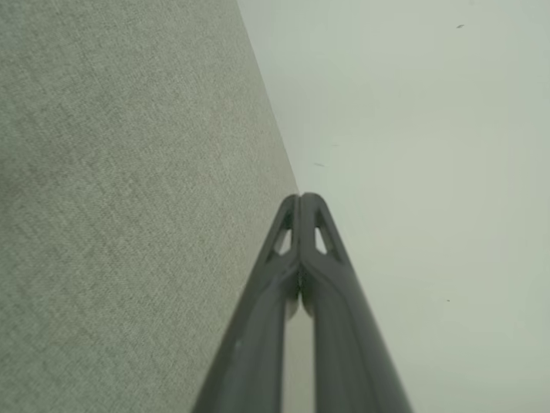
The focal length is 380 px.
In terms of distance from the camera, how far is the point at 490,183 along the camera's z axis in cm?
50.6

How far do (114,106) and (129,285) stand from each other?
0.09 m

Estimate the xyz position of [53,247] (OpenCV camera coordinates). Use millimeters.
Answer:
(-90, 17, 156)

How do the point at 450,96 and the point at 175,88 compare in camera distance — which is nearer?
the point at 175,88

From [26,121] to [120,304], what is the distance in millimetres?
92

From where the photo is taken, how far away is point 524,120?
459 millimetres

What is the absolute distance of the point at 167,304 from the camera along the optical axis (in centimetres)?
21.4

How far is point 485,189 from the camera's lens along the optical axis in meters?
0.51

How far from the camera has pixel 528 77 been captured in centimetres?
43.6

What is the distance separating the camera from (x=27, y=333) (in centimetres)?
14.3

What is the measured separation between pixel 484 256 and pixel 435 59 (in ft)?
1.02

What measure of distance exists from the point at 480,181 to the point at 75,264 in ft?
1.69

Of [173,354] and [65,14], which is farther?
[173,354]

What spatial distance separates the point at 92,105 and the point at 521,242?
1.949 feet

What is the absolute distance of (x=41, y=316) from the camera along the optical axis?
149mm

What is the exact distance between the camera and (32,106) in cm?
15.2

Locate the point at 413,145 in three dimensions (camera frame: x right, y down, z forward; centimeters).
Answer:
(19.4, -8.6, 50.5)

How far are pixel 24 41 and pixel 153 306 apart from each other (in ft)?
0.45

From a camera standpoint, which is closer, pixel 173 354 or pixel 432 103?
pixel 173 354

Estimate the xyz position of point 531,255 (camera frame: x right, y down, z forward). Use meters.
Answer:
(0.395, 0.076, 0.544)

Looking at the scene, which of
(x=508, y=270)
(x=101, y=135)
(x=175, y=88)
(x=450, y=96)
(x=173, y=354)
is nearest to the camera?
(x=101, y=135)

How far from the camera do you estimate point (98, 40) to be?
191mm

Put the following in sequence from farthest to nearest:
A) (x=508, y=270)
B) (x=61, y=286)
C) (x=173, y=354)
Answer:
(x=508, y=270), (x=173, y=354), (x=61, y=286)
